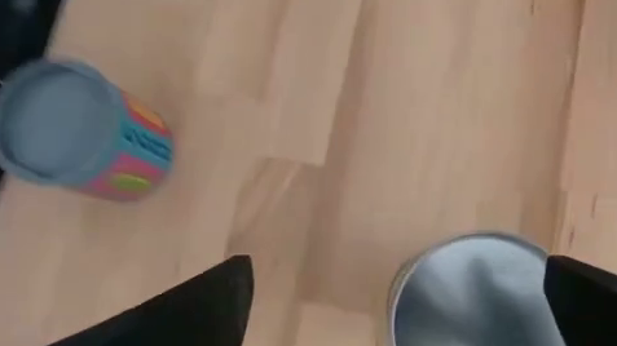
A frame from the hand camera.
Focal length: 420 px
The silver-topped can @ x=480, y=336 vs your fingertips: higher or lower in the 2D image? The silver-topped can @ x=480, y=336 is lower in the 2D image.
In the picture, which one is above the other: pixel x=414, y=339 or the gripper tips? The gripper tips appear above pixel x=414, y=339 in the picture.
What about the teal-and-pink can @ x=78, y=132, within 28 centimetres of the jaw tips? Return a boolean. True
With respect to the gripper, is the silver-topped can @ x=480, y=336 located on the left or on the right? In the photo, the silver-topped can @ x=480, y=336 is found to the right of the gripper.
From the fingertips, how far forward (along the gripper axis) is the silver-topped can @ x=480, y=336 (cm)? Along where the gripper points, the separation between its tips and the silver-topped can @ x=480, y=336 is 2.3 centimetres.
